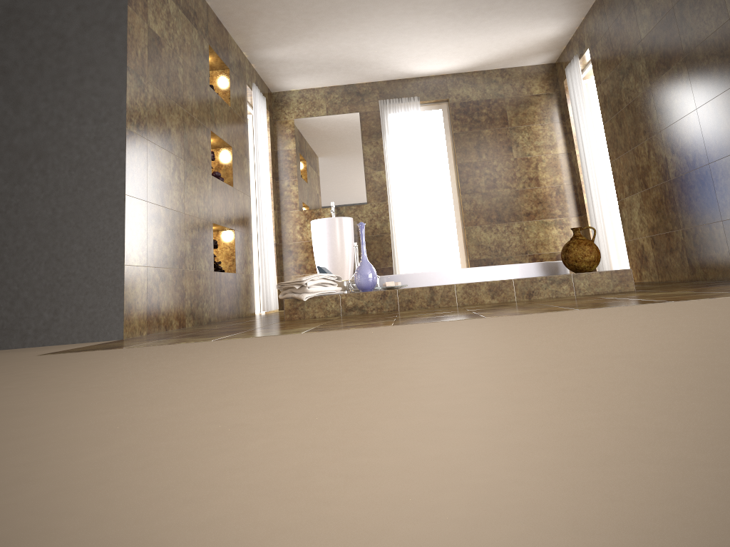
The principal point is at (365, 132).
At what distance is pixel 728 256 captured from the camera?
3715mm

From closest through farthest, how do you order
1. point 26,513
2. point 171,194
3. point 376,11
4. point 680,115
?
point 26,513 < point 171,194 < point 680,115 < point 376,11

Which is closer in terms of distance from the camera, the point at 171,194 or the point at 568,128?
the point at 171,194

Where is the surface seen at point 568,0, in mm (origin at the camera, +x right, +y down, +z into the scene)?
(1832, -1186, 5547)

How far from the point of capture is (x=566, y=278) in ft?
11.5

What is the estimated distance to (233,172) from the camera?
5.28m

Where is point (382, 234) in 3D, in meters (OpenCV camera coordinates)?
(0.19, 1.14, 6.82)

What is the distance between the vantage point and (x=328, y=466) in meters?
0.49

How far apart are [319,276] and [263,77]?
3620 mm

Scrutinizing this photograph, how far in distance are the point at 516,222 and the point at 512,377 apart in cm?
611

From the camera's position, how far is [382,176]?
6979mm

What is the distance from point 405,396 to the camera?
2.53ft

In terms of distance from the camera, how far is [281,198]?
700 centimetres

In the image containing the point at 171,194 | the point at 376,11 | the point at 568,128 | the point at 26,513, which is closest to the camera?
the point at 26,513

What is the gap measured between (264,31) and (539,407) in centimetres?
526

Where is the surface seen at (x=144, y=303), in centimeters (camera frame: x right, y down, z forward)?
(-117, 91, 327)

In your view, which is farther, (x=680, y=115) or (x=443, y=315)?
(x=680, y=115)

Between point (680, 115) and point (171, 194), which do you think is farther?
point (680, 115)

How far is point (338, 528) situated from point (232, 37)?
5.59 meters

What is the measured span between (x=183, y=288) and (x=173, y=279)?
0.18 meters

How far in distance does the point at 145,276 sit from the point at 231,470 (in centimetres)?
306

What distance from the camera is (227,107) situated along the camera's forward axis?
5.29 metres

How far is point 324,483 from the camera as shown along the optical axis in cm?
45
